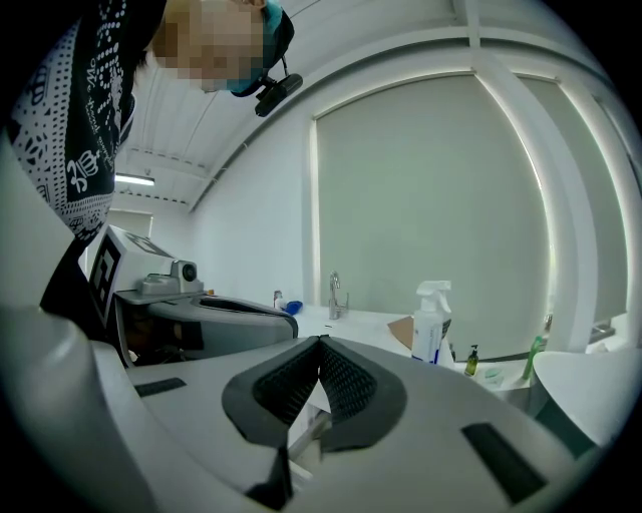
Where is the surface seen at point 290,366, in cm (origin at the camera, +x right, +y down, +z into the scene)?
(-1.8, 5.6, 7.0)

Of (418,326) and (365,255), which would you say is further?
(365,255)

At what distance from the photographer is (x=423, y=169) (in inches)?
28.99

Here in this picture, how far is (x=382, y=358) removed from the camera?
0.228 feet

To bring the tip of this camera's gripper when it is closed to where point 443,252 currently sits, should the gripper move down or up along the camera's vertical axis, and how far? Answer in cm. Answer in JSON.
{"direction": "up", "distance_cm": 10.2}

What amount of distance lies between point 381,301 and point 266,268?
2.961 ft

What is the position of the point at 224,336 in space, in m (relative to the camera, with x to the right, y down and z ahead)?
(-0.061, 0.046, 0.077)

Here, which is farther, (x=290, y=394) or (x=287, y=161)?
(x=287, y=161)

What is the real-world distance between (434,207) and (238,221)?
1.776m

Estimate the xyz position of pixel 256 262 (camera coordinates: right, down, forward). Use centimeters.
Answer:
(-59.7, 0.2, 127.1)

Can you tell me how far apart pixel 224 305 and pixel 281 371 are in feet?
0.324

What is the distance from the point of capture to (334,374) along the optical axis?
8.2 cm

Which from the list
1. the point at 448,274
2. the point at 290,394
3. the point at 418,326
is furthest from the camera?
the point at 448,274

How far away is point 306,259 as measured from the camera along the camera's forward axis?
1.016m

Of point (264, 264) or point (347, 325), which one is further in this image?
point (264, 264)

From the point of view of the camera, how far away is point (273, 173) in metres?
1.211

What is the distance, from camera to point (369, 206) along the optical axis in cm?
92.6

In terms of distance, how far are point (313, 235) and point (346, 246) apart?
0.264 metres

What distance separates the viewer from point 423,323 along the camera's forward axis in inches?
9.85

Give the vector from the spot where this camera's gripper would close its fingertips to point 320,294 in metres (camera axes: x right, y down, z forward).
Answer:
(-0.015, 0.187, 0.993)

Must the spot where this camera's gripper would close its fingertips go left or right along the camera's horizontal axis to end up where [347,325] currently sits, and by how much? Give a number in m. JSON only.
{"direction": "right", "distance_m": 0.124}

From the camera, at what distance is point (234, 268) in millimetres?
1513

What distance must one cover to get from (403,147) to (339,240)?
0.787 meters

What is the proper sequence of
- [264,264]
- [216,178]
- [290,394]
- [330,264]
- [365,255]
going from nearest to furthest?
[290,394], [365,255], [330,264], [264,264], [216,178]

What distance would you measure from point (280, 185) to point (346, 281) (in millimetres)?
932

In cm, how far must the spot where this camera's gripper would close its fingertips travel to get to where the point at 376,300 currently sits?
86.9

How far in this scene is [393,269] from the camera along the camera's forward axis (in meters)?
0.841
